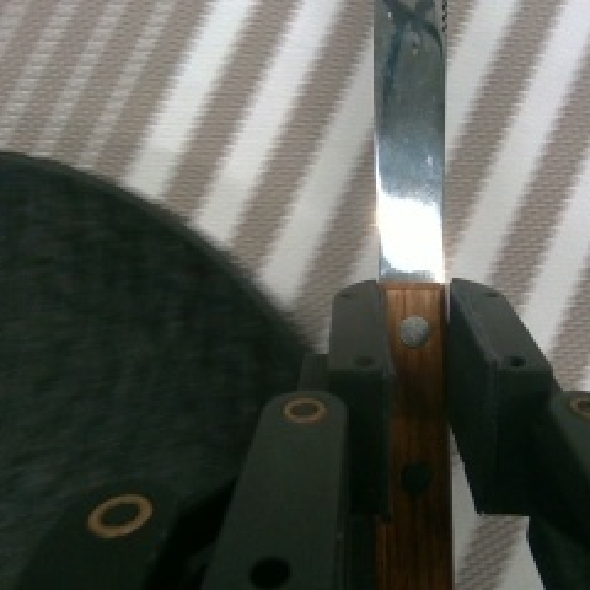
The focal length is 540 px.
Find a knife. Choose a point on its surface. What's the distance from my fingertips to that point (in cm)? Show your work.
Where the fingertips would meet: pixel (407, 325), depth ≈ 11.2 cm
Knife: pixel (411, 170), depth ≈ 9.6 cm
Forward = object depth - fingertip depth = 9.6 - 11.2 = -1.6 cm
Right of the fingertips ≈ 0.0 cm
Down from the fingertips ≈ -2.9 cm
Total distance = √(forward² + right² + down²) = √((-1.6)² + 0.0² + (-2.9)²) = 3.3 cm
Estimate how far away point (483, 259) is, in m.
0.144
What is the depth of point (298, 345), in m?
0.118
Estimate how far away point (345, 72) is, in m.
0.148
